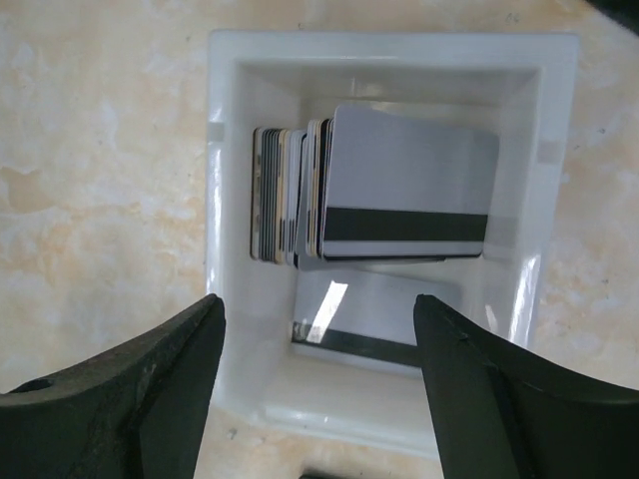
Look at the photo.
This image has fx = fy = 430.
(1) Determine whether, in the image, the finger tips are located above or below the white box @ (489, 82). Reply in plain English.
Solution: The finger tips appear below the white box @ (489, 82) in the image.
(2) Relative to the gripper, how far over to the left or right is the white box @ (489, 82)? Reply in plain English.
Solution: Just about 60 mm to the right.
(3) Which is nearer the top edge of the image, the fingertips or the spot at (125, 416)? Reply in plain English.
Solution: The fingertips are nearer the top of the image than the spot at (125, 416).
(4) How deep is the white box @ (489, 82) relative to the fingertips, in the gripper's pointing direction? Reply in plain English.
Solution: Around 61 mm forward.
